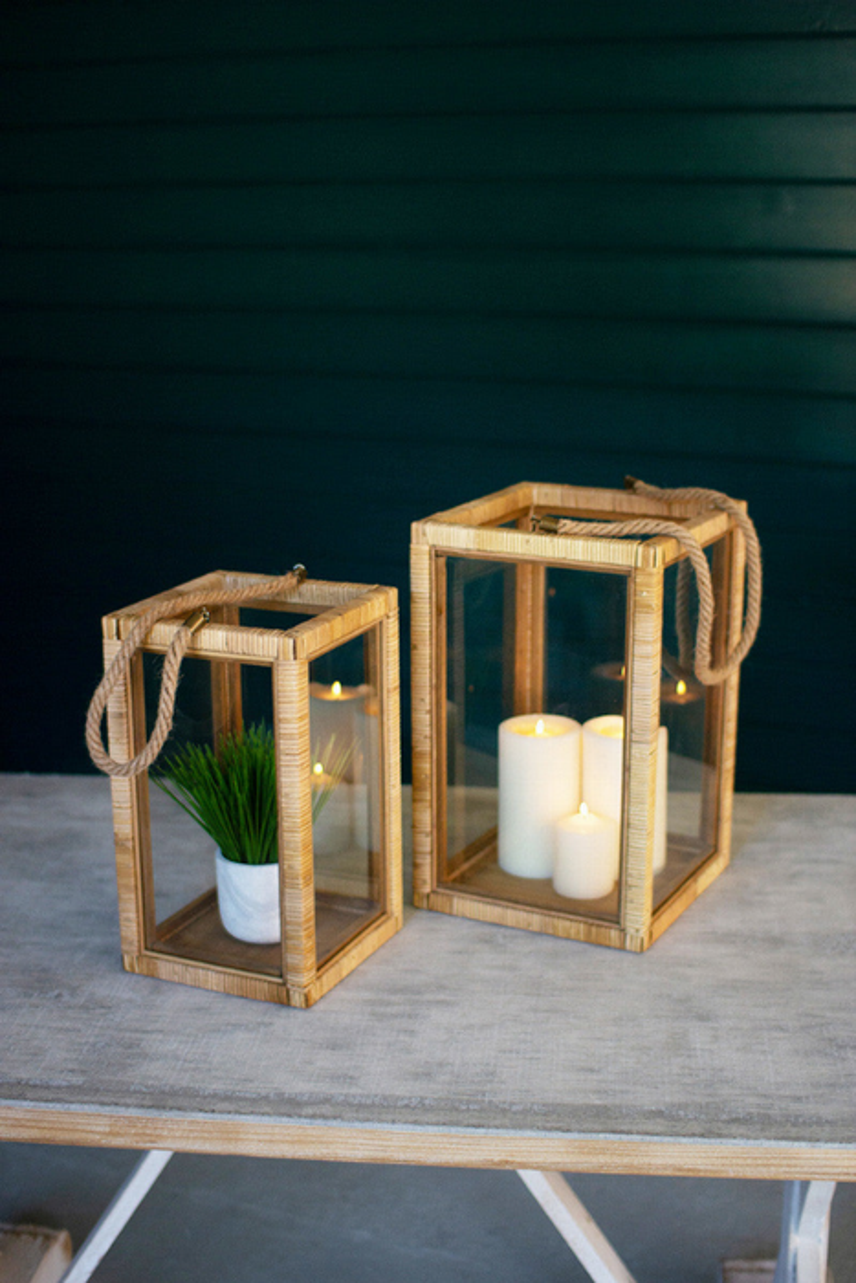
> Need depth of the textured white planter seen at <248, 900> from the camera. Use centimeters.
Roughly 162.3 cm.
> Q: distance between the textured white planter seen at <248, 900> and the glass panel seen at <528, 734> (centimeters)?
Roughly 29.5 cm.
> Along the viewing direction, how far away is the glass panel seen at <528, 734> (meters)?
Roughly 1.722 m.
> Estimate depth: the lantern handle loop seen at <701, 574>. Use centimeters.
Roughly 163.9 cm.
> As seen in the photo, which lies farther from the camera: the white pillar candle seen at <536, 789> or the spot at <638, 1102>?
The white pillar candle seen at <536, 789>.
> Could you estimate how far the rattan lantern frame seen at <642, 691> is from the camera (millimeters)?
Roughly 1620 mm.
